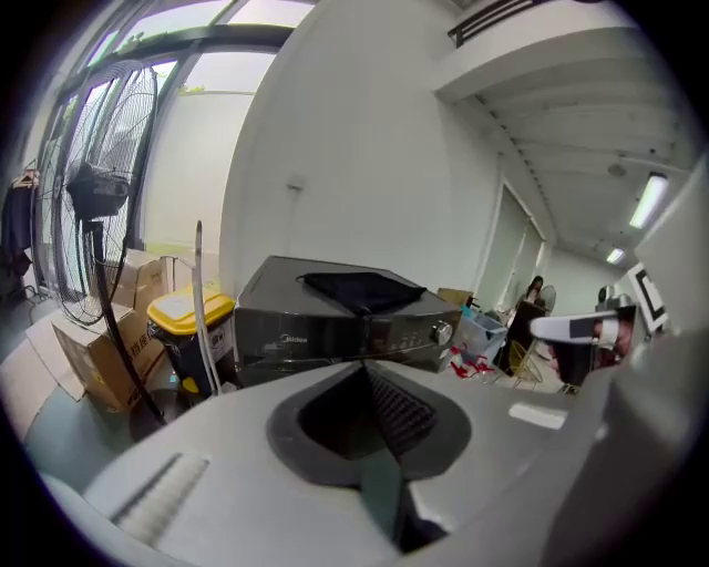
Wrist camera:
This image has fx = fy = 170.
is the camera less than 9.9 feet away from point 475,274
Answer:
yes
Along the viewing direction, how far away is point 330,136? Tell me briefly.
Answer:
Point 330,136 has a depth from the camera of 2.5 feet.
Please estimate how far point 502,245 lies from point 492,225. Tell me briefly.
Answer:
As the crow flies, point 502,245 to point 492,225 is 2.6 feet.
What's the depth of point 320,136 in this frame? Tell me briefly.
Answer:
From the viewpoint of this photo, point 320,136 is 2.5 feet away.
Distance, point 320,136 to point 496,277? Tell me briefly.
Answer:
The distance separating point 320,136 and point 496,277 is roughly 9.5 feet.
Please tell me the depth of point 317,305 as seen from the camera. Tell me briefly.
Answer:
The depth of point 317,305 is 1.0 feet.
